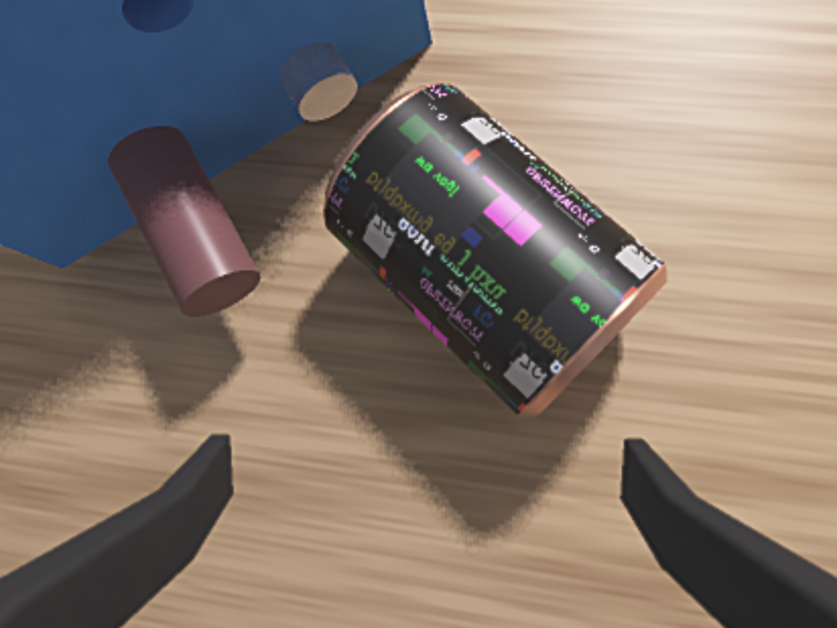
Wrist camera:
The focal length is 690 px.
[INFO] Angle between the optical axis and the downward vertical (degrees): 13
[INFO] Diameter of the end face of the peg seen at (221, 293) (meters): 0.03
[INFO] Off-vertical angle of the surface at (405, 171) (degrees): 80
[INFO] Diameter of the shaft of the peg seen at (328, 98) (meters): 0.03
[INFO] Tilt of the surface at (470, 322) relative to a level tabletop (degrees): 47
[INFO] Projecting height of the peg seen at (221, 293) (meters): 0.07
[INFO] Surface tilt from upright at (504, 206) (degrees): 78
